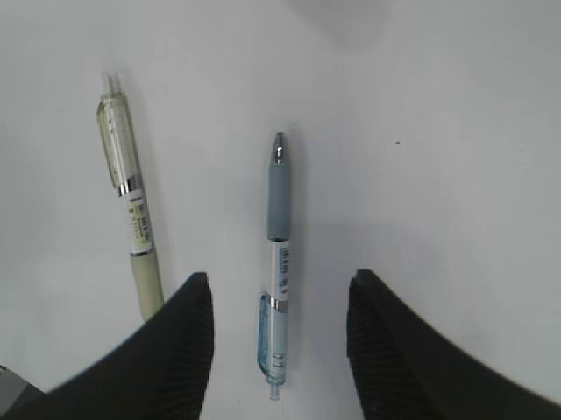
Operator: Check: the yellow pen at <130, 220> nearer than 30 cm to camera?
Robot: Yes.
Operator: Check: the blue pen at <278, 263> nearer than 10 cm to camera?
Robot: No.
Operator: Check: point <3, 17> nearer than 10 cm to camera?
Robot: No.
Operator: Check: point <394, 107> nearer than 40 cm to camera?
Robot: Yes.
Operator: Check: point <57, 195> nearer than 10 cm to camera?
Robot: No.
Operator: Check: point <543, 169> nearer than 13 cm to camera?
Robot: No.
Operator: Give the depth of point <479, 31> relative to the camera. In cm, please. Leave out the unit.
Robot: 20.7
